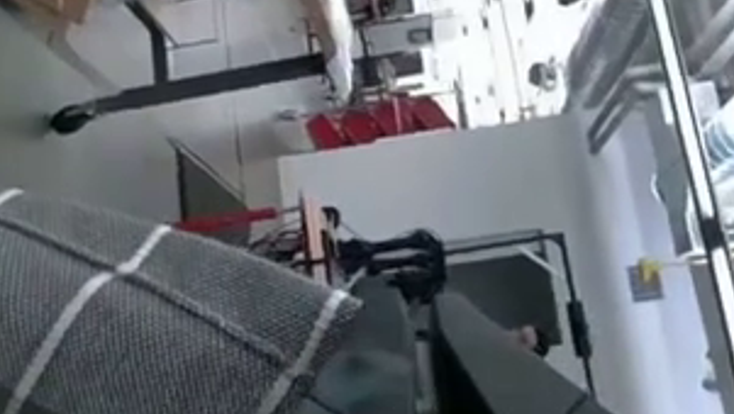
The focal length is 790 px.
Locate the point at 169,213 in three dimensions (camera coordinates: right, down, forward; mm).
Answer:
(-936, 29, 3696)

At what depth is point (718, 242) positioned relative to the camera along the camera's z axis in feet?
11.30

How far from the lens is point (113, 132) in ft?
10.19

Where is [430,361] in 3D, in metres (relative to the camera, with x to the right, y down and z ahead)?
(0.007, 0.018, 0.090)

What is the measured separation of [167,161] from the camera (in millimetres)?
3768

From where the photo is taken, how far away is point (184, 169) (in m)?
4.02

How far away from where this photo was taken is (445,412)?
0.284 feet

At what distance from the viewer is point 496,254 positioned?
3.94 metres

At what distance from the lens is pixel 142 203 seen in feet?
10.95

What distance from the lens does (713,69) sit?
4.16 meters

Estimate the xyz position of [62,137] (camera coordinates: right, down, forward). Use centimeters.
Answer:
(-103.9, -23.6, 263.8)

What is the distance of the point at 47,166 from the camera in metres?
2.50
